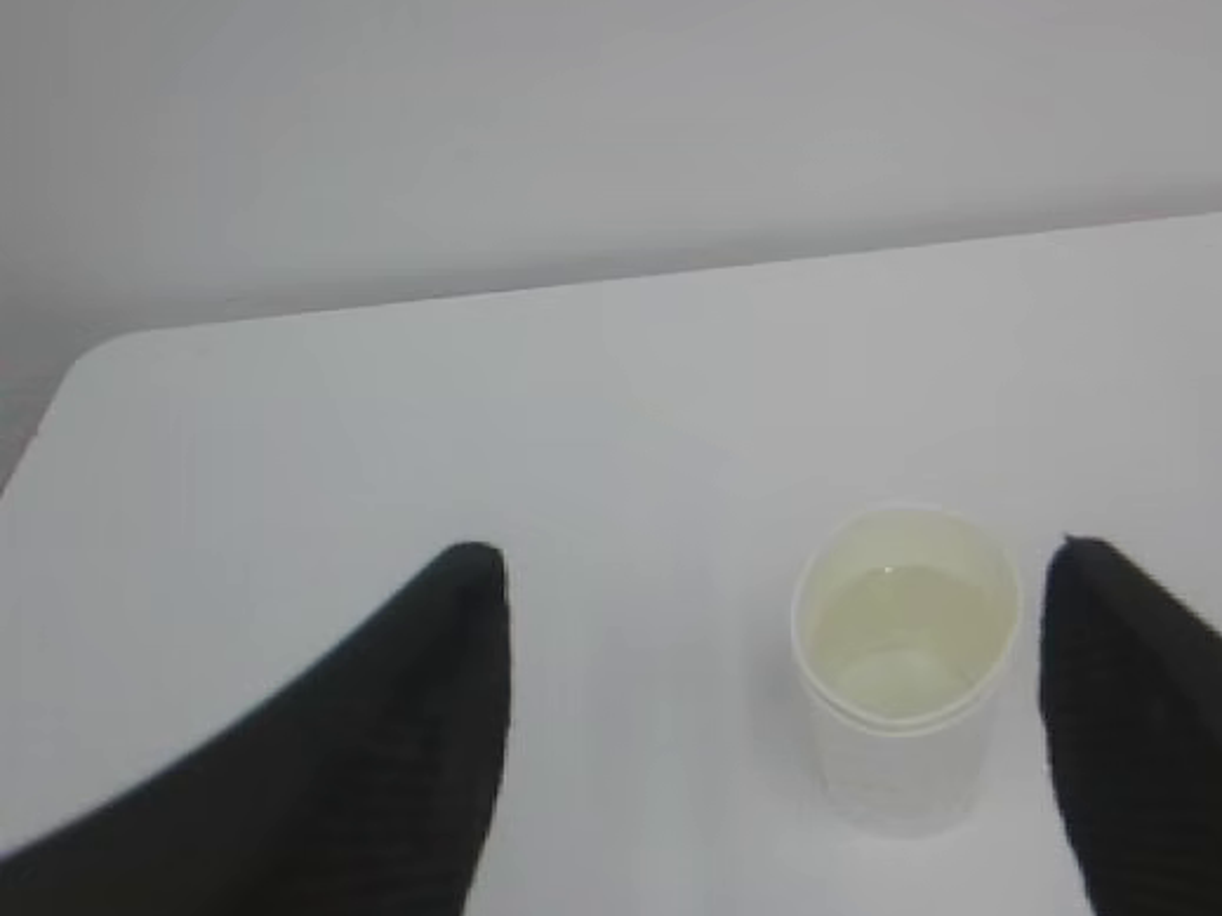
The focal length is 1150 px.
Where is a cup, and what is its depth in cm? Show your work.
Pixel: (907, 601)
Endpoints: (855, 823), (930, 509)
Size in the image = √((930 − 855)² + (823 − 509)²) = 323 px
Physical size ≈ 10.4 cm
Distance from the camera = focal length × physical size / size in the image = 1150 × 10.4 / 323 = 37.0 cm
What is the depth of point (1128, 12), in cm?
56.2
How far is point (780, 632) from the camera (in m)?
0.43
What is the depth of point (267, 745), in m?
0.08
